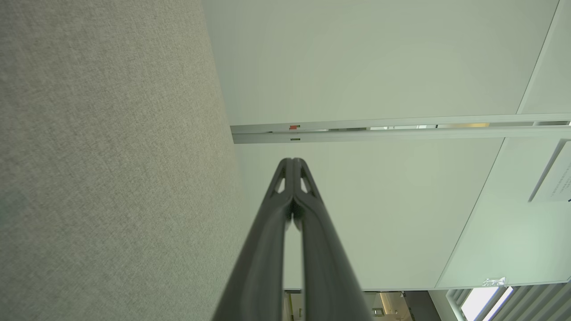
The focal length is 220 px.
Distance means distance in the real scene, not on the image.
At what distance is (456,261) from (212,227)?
1.25m

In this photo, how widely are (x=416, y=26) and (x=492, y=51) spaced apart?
0.785 feet

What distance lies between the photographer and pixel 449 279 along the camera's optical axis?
1.10 m

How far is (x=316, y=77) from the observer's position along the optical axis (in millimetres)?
672

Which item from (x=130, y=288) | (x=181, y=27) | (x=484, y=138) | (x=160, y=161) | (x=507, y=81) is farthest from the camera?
(x=484, y=138)

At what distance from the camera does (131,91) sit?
0.18m

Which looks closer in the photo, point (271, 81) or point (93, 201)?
point (93, 201)

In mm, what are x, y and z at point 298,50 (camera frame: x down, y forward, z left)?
(-302, 638, -38)

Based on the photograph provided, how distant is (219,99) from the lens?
0.38m

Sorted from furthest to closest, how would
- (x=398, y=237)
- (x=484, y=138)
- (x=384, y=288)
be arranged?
(x=384, y=288) > (x=398, y=237) > (x=484, y=138)

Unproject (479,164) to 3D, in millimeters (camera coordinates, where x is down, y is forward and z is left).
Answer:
(44, 773, -709)

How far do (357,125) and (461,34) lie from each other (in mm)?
373

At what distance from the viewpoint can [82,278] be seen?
138mm

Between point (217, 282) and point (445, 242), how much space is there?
107.4 cm

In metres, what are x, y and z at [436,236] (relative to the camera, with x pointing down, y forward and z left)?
(0.380, 0.957, -0.677)

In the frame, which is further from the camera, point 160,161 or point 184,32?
point 184,32

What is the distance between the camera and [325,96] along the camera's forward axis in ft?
2.29

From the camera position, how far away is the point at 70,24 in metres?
0.13

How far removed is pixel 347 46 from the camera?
0.62 m

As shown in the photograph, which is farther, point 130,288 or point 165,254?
point 165,254

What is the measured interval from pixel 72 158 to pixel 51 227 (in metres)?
0.04

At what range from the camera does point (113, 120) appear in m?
0.17

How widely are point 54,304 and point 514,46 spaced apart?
99.9 cm
